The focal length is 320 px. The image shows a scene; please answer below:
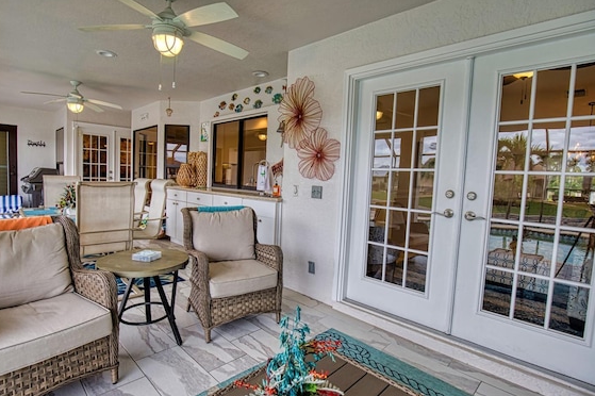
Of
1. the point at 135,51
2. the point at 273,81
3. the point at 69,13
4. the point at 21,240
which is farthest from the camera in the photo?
the point at 273,81

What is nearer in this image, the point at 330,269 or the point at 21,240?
the point at 21,240

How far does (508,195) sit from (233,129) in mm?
4017

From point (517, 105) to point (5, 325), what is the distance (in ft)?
10.7

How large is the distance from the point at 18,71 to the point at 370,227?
523 cm

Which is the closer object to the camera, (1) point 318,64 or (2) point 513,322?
(2) point 513,322

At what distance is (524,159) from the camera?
7.25ft

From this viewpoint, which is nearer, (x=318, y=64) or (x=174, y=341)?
(x=174, y=341)

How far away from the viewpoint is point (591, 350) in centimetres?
197

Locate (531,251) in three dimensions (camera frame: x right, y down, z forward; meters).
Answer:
(1.56, 0.36, 2.20)

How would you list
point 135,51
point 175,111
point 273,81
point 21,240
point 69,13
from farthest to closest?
1. point 175,111
2. point 273,81
3. point 135,51
4. point 69,13
5. point 21,240

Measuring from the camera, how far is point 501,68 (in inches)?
88.9

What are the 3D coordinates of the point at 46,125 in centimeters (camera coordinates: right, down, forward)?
(-622, -180, 755)

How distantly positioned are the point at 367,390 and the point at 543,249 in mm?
1613

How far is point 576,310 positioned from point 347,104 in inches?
87.0

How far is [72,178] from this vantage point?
4.39 metres

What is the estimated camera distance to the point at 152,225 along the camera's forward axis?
13.6 feet

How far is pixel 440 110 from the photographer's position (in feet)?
8.29

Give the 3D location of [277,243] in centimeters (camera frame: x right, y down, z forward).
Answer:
(-24, 52, 367)

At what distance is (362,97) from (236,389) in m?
2.56

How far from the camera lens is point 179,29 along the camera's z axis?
220cm

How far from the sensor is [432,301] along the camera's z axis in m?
2.58

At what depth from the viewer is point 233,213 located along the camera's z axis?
2.91 meters
